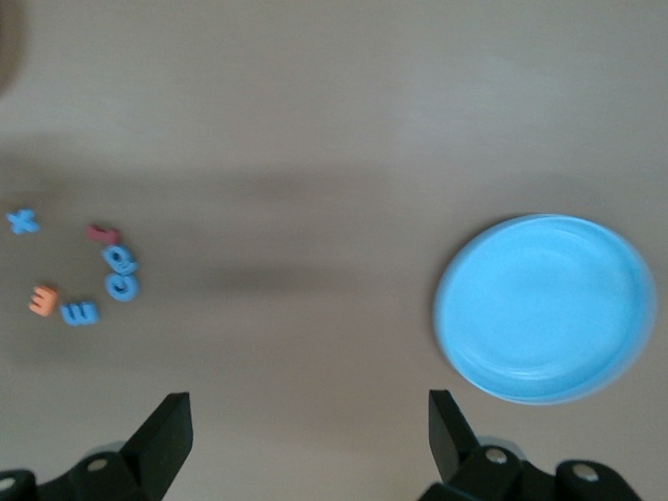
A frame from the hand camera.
Query: From the wrist camera's view, on which side of the gripper, right or left, could another object sit while sharing the blue letters's side? Return JSON.
Result: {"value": "left"}
Query: Relative to the orange letter, is the camera's pointing error a leftward one? Return JSON.
Result: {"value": "no"}
Query: If a printed copy of the photo were rotated by 180 degrees once, where would the blue letters be, left or right? Return JSON.
Result: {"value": "right"}
Query: Pushing the blue plate located at (543, 310) from its left side in the image, would it travel toward the edge or the middle of the photo? Return JSON.
Result: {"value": "the edge"}
